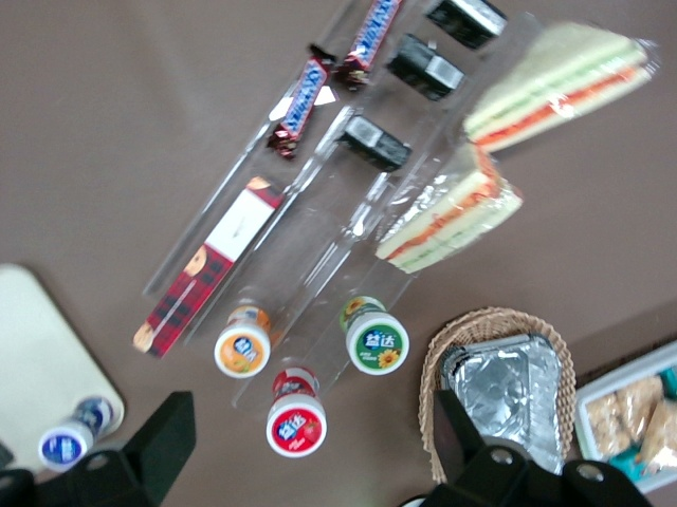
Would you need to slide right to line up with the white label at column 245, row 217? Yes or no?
No.
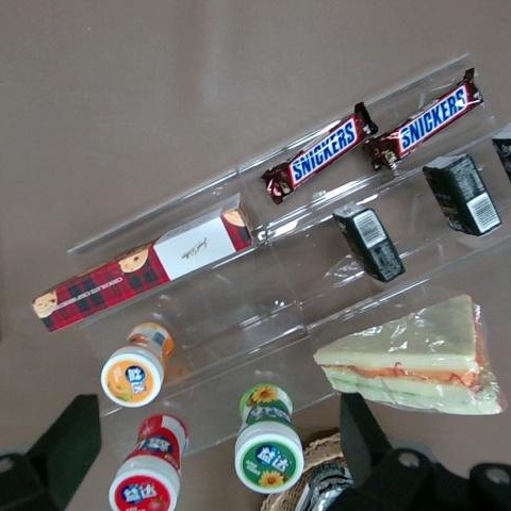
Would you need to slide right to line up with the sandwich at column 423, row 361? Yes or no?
Yes.
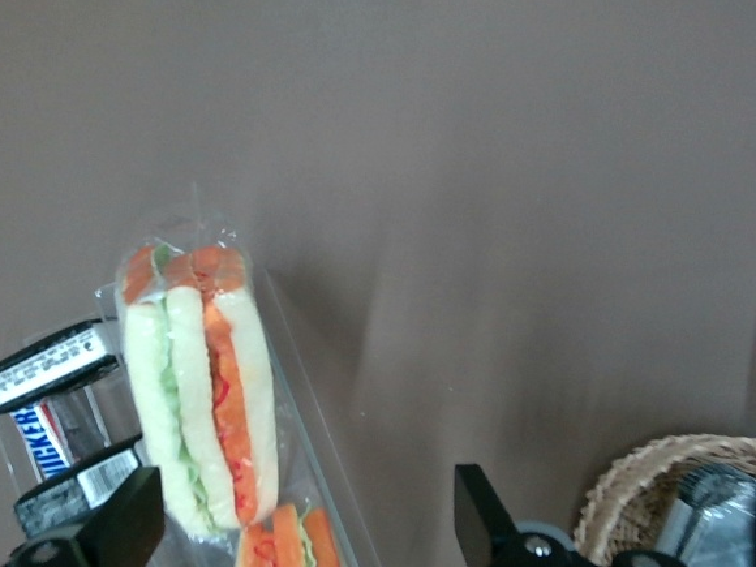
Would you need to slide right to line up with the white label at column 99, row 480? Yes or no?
No.
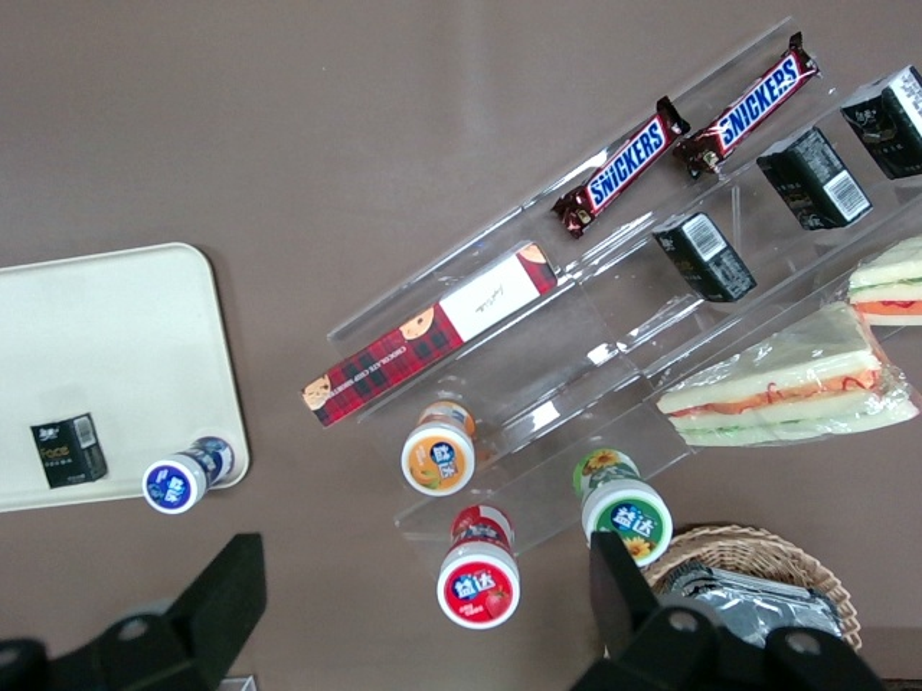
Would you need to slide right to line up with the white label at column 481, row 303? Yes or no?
Yes.
